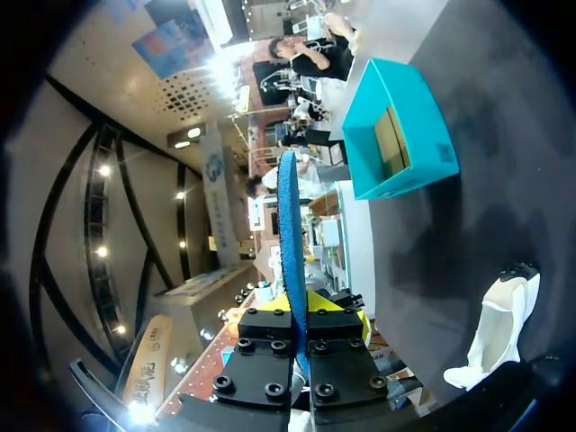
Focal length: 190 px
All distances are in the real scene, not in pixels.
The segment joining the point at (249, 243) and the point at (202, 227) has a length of 1.94 metres.
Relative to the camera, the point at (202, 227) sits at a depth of 6.40 metres.
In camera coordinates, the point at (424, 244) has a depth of 0.45 metres.
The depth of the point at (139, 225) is 3.67 metres.
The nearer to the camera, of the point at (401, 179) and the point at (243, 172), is the point at (401, 179).
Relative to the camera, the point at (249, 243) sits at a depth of 6.87 metres.
